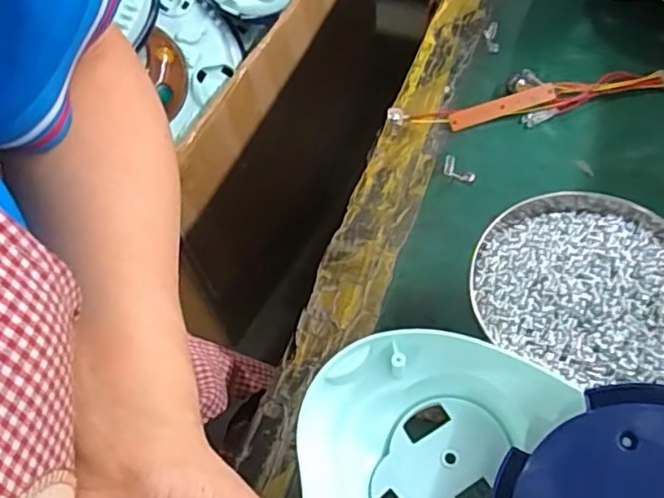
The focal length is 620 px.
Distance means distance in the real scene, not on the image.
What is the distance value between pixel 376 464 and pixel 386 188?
0.690ft

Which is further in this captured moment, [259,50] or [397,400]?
[259,50]

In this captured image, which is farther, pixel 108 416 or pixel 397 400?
pixel 397 400

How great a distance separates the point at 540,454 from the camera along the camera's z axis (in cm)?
23.6

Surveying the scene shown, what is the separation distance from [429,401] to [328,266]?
13.8 centimetres

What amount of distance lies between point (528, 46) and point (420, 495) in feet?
1.247

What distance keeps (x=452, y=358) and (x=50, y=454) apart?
16.3 cm

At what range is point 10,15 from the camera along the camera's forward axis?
0.227 m

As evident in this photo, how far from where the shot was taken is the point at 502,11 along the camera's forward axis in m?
0.525

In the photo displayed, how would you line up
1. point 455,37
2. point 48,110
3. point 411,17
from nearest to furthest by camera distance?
point 48,110 < point 455,37 < point 411,17

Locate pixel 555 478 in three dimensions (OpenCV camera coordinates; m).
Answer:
(0.085, 0.087, 0.233)

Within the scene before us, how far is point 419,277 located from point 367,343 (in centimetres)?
12.8

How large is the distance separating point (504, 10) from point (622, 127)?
153 millimetres

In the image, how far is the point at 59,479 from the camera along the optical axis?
0.203 m

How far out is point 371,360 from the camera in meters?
0.279

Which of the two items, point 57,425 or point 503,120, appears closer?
point 57,425

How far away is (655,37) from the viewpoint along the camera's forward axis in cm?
49.1

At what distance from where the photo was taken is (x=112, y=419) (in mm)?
230

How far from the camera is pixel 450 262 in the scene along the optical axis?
394 mm

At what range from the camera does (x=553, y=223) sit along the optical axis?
0.354 metres

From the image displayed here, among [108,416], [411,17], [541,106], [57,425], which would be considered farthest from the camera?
[411,17]

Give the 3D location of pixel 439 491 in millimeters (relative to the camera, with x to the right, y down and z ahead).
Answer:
(47, 105, 267)

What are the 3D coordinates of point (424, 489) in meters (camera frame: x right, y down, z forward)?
(0.040, 0.104, 0.268)
